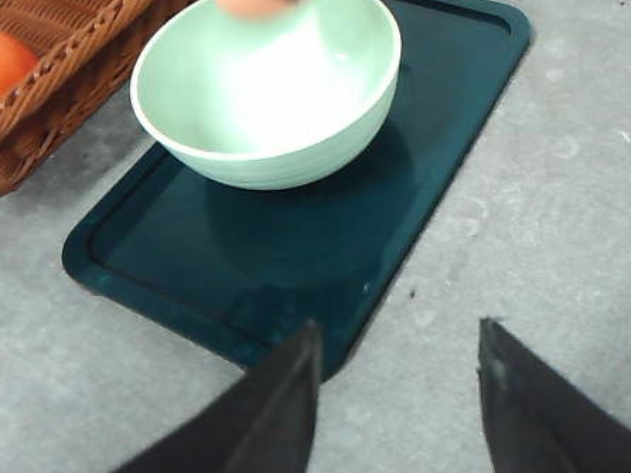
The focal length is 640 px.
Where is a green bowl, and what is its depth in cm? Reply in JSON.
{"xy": [263, 104], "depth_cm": 36.5}
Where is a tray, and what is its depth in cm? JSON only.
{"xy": [229, 266], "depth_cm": 31.5}
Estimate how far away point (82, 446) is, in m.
0.272
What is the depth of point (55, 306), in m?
0.315
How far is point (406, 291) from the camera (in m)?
0.302
